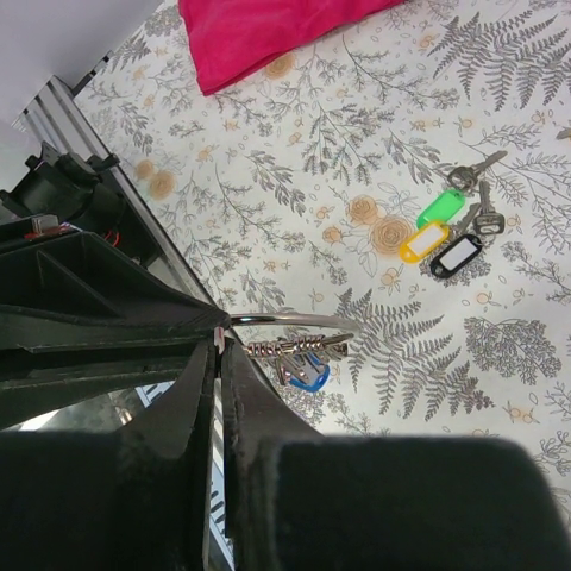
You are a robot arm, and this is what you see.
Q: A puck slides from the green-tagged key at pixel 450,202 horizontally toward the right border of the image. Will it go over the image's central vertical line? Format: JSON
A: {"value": "no"}
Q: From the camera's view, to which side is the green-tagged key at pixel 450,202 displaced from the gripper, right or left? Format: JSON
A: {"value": "right"}
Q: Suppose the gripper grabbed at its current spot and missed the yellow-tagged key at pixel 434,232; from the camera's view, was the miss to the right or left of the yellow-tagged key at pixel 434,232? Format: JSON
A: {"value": "left"}
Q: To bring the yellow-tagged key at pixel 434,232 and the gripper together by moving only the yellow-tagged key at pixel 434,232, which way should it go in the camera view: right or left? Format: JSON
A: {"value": "left"}
